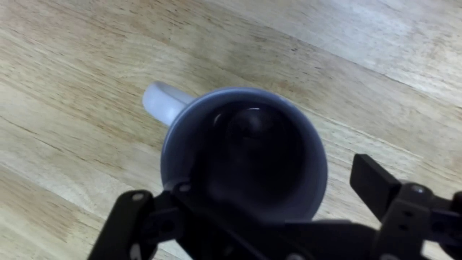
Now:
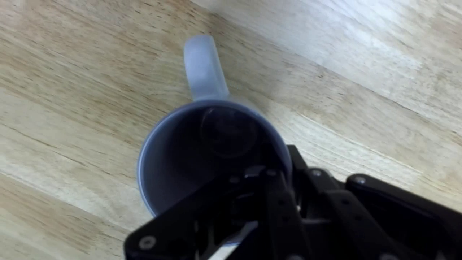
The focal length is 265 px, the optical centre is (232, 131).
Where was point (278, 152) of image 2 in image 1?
on the gripper
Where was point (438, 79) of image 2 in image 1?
[435, 45]
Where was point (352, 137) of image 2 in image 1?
[334, 117]
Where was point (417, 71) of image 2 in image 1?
[407, 37]
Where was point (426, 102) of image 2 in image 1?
[421, 72]
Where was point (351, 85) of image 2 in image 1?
[329, 58]
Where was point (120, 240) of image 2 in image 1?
[95, 229]
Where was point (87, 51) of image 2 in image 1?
[62, 37]
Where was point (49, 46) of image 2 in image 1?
[29, 34]
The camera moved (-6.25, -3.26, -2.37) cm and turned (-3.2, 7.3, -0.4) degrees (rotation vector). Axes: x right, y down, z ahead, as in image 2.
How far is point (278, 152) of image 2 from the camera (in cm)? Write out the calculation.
Match in image 1: it moves with the camera, so can't triangulate
Depth by eye ≈ 14.5 cm
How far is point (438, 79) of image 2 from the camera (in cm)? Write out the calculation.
Match in image 1: (435, 45)
Lens distortion: small
Corrected for the turn = (435, 45) rotated by (3.2, -7.3, 0.4) degrees = (390, 37)
Parallax in x = 390 - 438 = -48 px
Pixels from centre = 390 - 232 = 158 px
Depth = (focal length · move right - pixels from centre · move ahead) / parallax = (265 · (-6.25) - 158 · (-2.37)) / (-48) = (-1656.25 - (-374.46)) / (-48) = -1281.79 / (-48) = 26.7 cm
